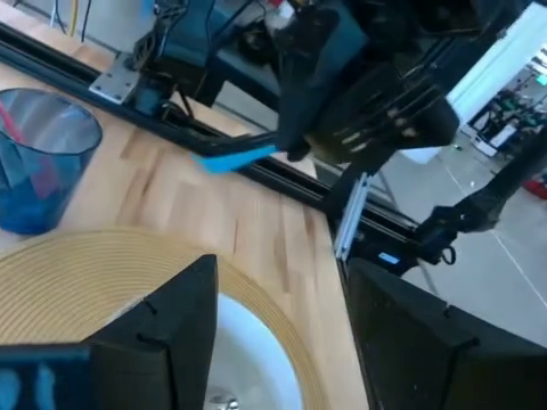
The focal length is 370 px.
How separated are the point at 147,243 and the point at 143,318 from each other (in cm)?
36.4

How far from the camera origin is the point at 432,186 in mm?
3614

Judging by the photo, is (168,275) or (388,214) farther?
(388,214)

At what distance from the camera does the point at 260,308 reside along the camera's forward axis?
0.435 meters

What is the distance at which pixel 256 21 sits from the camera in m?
0.937

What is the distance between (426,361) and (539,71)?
201.18 inches

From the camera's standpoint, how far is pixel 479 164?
4764 mm

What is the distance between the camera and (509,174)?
65.6cm

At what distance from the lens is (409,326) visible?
0.073 metres

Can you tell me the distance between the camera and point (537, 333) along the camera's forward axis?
110.83 inches

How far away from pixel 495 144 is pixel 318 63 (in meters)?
5.119

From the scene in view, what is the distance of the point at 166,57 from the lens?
1.630 feet

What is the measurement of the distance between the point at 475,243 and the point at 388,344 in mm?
3870

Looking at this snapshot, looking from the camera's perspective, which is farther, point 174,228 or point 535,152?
point 535,152

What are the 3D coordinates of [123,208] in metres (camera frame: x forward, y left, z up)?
(0.429, 0.179, -0.005)

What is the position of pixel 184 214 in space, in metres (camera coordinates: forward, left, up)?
(0.480, 0.118, -0.013)

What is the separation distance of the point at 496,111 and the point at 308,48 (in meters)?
4.990

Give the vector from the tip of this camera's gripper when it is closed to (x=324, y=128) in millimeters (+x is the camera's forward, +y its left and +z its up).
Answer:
(110, -25, 65)

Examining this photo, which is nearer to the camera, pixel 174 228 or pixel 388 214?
pixel 174 228

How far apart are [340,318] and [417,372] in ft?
1.488

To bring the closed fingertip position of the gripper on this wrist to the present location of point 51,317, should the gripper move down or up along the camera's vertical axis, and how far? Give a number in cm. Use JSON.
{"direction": "down", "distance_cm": 7.5}

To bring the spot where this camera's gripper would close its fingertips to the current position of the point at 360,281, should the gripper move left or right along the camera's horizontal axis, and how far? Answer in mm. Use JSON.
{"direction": "right", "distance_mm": 18}

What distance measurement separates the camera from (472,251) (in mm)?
3281

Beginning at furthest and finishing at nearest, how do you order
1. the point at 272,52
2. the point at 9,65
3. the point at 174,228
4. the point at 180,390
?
the point at 272,52, the point at 9,65, the point at 174,228, the point at 180,390

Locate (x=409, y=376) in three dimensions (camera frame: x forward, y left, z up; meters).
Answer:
(0.074, -0.027, -0.034)

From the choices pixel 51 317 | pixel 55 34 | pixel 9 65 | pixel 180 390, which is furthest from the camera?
pixel 55 34

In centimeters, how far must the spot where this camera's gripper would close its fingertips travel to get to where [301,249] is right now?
46.0
